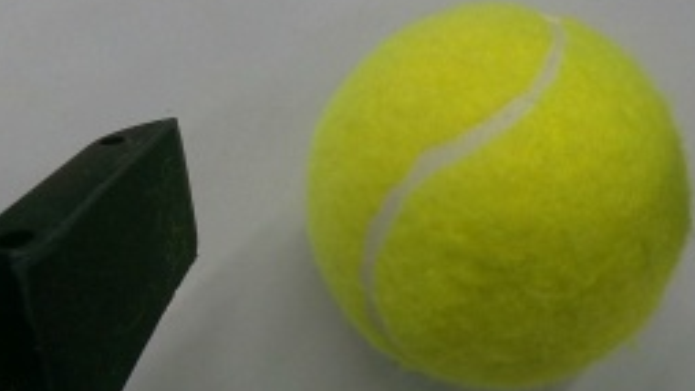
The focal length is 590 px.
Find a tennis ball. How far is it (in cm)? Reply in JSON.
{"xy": [499, 220], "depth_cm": 7.8}
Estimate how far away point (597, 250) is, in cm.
8.0
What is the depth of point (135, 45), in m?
0.144
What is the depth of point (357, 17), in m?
0.155
